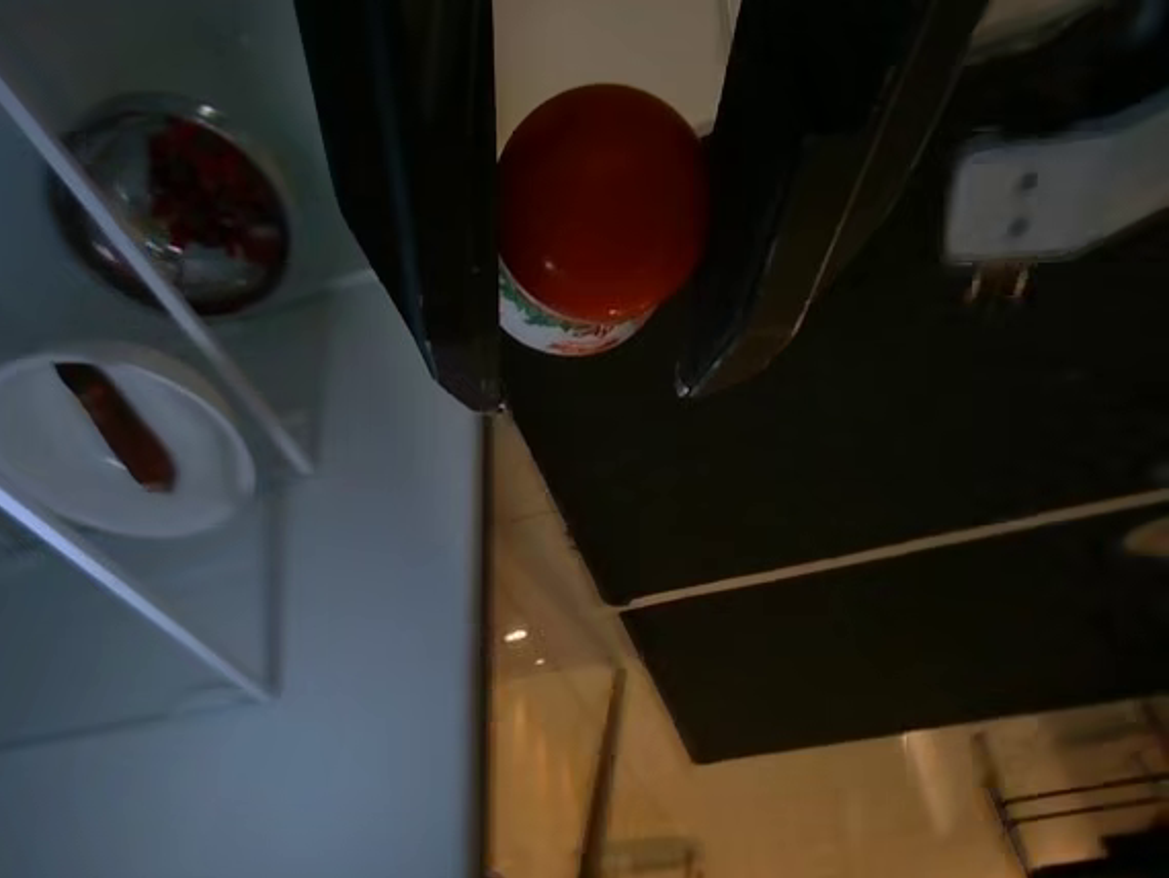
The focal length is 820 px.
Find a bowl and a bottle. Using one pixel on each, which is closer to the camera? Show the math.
Bowl: at (175, 181), depth ≈ 55.3 cm
Bottle: at (597, 208), depth ≈ 8.1 cm
Compare the depths: 8.1 < 55.3
Closer to the camera: bottle
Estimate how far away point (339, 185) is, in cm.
7.4
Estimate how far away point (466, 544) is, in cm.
51.6
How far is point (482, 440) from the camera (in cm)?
56.2
